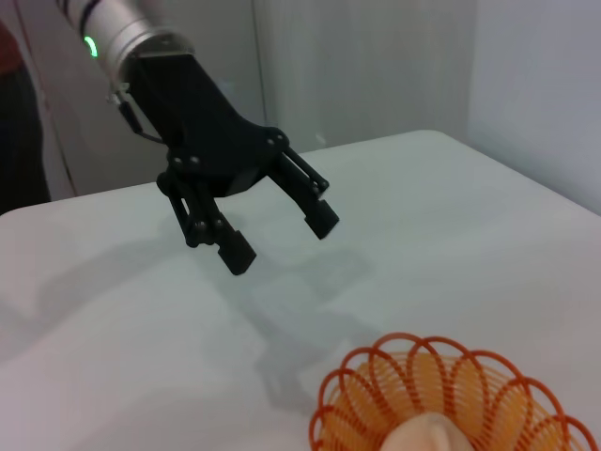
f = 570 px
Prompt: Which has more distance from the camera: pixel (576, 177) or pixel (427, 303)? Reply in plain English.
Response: Pixel (576, 177) is more distant.

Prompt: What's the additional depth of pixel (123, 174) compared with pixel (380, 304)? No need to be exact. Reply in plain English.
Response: The gap is 139cm.

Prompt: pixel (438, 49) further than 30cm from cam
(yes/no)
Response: Yes.

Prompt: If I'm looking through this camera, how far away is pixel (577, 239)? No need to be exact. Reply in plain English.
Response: Its depth is about 58cm.

